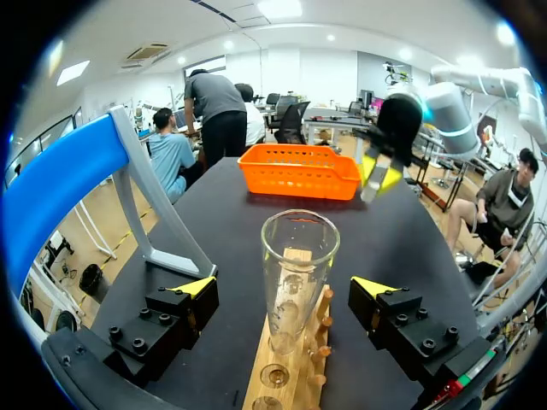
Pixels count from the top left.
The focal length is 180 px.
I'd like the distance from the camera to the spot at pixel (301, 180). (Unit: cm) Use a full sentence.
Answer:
The spot at pixel (301, 180) sits 40.3 centimetres from the camera.
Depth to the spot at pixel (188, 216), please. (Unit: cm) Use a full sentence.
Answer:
From where the picture was taken, the spot at pixel (188, 216) is about 38.8 centimetres away.
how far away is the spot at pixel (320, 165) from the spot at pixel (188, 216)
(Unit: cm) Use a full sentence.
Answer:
Between the spot at pixel (188, 216) and the spot at pixel (320, 165), the distance is 38.3 centimetres.
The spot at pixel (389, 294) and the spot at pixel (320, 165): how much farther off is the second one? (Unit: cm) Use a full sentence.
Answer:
In this image, the spot at pixel (320, 165) is behind the spot at pixel (389, 294) by roughly 44.2 centimetres.
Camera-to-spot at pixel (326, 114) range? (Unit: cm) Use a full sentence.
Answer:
Seen from the camera, the spot at pixel (326, 114) lies at a depth of 178.5 centimetres.
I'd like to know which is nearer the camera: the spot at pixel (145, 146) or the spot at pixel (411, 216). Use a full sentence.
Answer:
Between the spot at pixel (145, 146) and the spot at pixel (411, 216), the one closer to the camera is the spot at pixel (411, 216).
